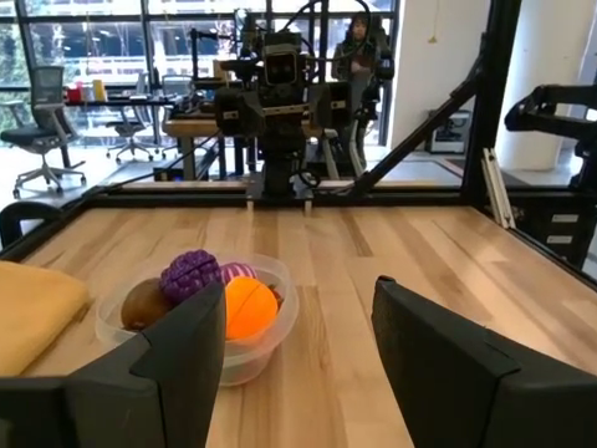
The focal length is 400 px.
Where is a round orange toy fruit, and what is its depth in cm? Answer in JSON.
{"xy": [250, 299], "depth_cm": 31.3}
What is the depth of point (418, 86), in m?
4.267
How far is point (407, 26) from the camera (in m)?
4.099
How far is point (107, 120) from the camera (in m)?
4.253
